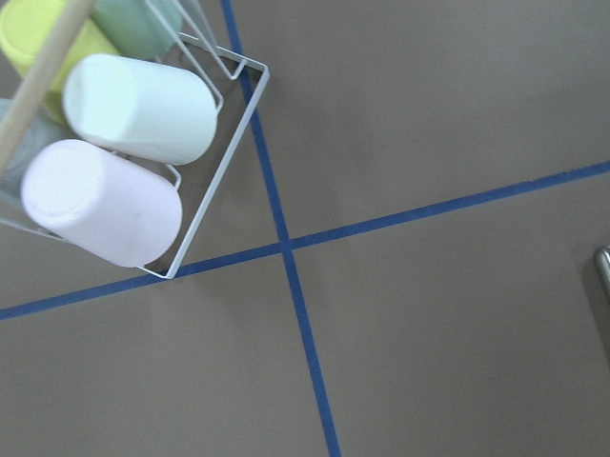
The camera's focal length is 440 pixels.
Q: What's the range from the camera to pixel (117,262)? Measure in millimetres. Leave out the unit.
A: 320
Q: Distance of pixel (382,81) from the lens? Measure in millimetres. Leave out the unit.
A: 434
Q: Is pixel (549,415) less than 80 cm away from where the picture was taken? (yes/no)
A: Yes.
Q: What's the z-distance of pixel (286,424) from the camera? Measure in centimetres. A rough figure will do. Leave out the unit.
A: 38
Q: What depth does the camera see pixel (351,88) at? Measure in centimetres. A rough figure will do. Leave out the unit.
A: 43
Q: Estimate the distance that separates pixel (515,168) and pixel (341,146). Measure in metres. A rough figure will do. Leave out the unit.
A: 0.16
